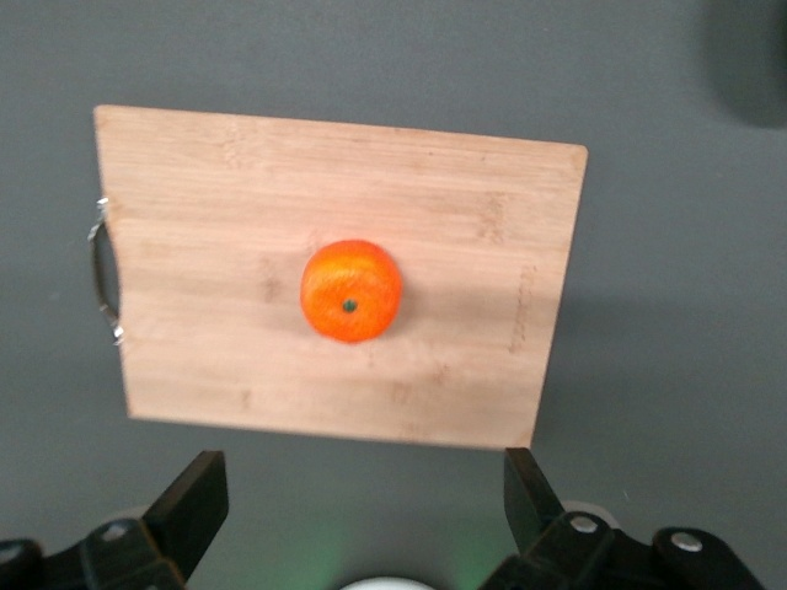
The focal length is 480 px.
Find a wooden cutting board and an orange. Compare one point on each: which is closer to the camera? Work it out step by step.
Wooden cutting board: pixel (225, 202), depth: about 33.3 cm
Orange: pixel (351, 283), depth: about 29.4 cm
Compare the depths: 29.4 < 33.3
Closer: orange
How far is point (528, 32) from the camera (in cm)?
30.8
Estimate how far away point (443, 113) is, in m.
0.32
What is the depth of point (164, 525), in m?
0.11
